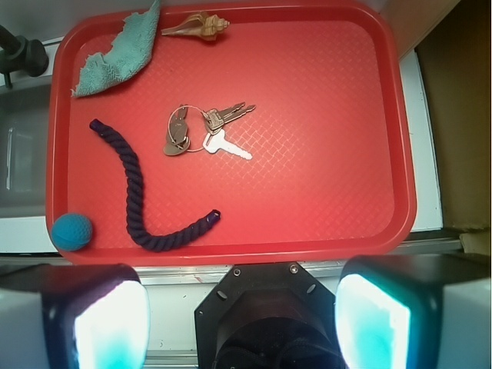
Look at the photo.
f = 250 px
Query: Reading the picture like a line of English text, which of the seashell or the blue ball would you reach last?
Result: the seashell
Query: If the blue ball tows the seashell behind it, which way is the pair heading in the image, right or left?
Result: left
